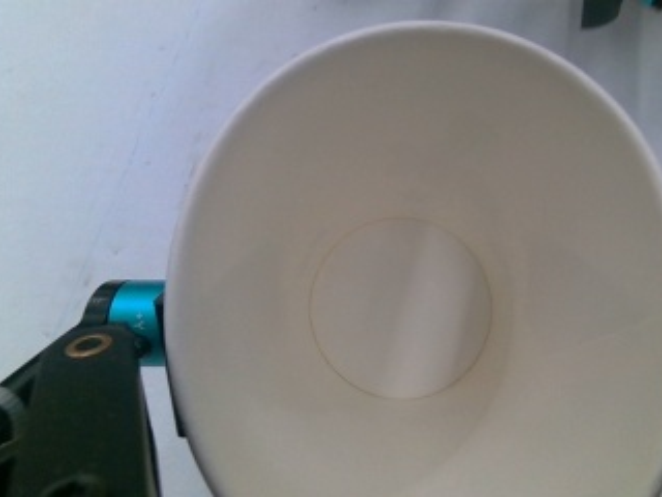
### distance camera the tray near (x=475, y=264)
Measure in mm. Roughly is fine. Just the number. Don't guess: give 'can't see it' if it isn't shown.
can't see it

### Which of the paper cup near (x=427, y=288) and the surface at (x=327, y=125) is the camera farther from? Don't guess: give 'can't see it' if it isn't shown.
paper cup near (x=427, y=288)

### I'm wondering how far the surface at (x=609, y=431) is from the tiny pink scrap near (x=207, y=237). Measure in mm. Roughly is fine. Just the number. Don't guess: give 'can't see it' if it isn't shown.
can't see it

